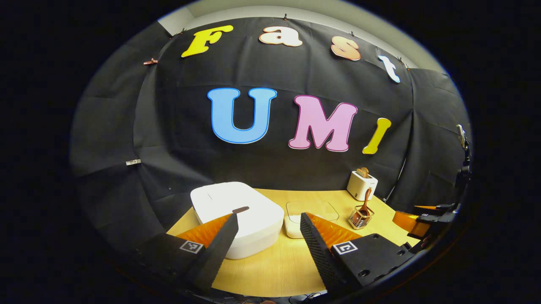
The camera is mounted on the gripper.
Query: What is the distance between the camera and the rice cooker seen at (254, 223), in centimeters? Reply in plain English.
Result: In this image, the depth of the rice cooker seen at (254, 223) is roughly 29.4 cm.
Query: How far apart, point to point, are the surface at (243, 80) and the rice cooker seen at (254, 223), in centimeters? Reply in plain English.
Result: The distance separating the surface at (243, 80) and the rice cooker seen at (254, 223) is roughly 64.5 cm.
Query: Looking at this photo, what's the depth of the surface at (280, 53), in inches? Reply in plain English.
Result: In camera coordinates, the surface at (280, 53) has a depth of 19.0 in.
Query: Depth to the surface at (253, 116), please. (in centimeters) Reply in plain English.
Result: The z-distance from the camera to the surface at (253, 116) is 61.6 cm.
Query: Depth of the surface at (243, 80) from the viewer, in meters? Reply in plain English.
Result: The surface at (243, 80) appears at a camera distance of 0.541 m.
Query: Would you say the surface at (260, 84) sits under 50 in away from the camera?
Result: yes
